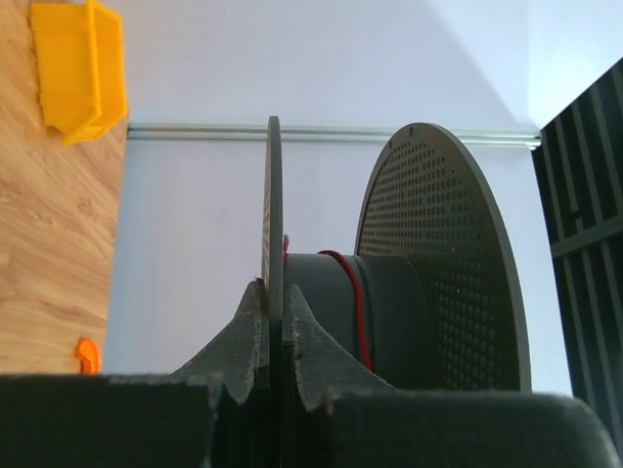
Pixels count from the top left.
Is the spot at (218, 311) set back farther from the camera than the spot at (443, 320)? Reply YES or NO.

YES

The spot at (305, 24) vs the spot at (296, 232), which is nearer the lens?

the spot at (305, 24)

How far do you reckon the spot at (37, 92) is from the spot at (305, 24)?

16.5 inches

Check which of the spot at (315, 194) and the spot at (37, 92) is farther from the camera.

the spot at (315, 194)

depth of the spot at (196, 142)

39.6 inches

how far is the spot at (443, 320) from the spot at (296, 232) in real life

32.2 inches

